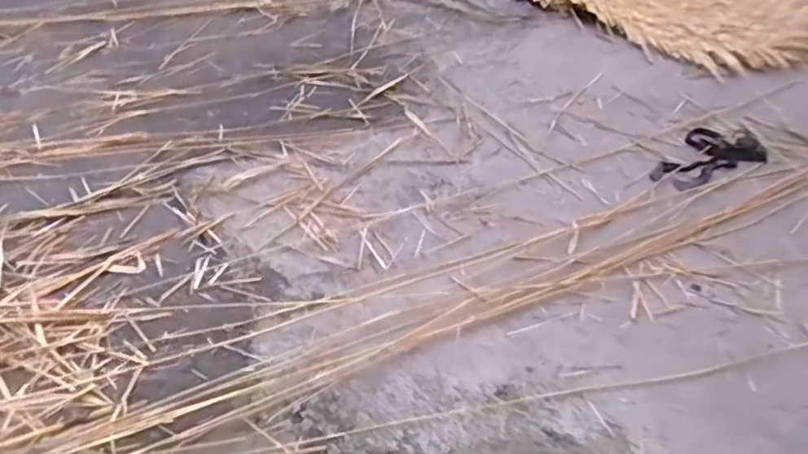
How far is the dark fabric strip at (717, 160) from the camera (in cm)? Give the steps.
Edge pixels: (649, 178), (757, 139)
True span ≈ 30.4 cm
Apparent span = √((757 - 649)² + (178 - 139)²) = 115 px
Focal length ≈ 590 px
Depth = focal length · true span / apparent span = 590 · 30.4 / 115 = 156.0 cm
